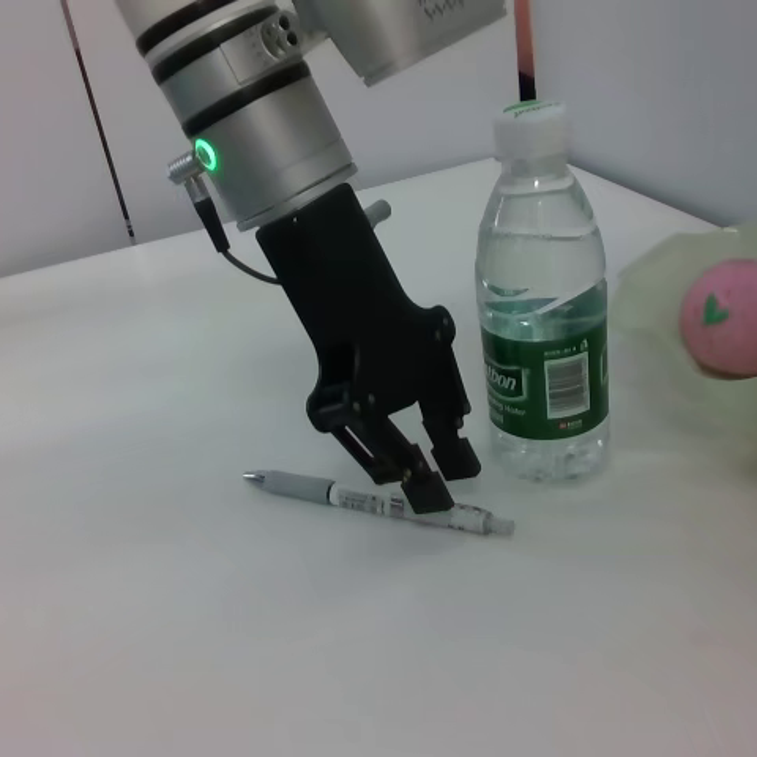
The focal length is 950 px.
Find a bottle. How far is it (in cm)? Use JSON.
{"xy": [541, 300], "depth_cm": 42.0}
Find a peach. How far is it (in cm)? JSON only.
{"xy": [746, 319], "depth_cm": 50.5}
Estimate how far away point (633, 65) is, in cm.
79.4
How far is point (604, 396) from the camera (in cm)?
45.5
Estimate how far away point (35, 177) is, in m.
0.851
